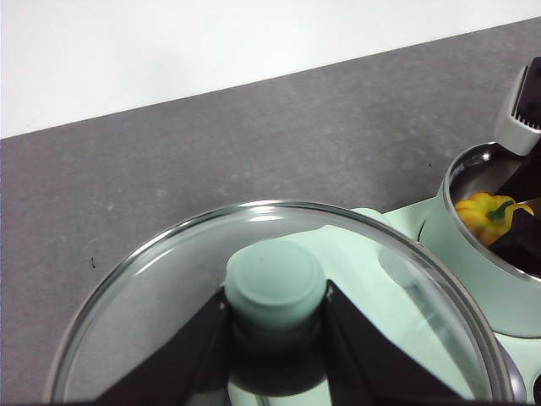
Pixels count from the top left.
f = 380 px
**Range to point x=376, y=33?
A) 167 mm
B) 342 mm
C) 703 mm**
C) 703 mm

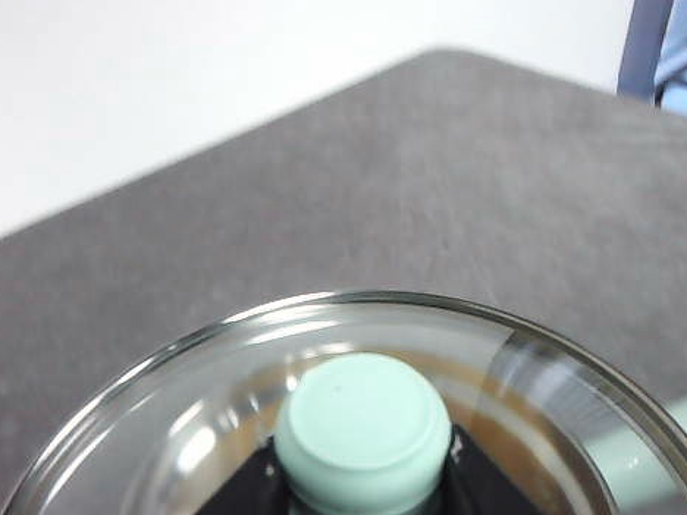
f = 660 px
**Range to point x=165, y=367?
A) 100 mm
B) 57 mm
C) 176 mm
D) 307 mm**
C) 176 mm

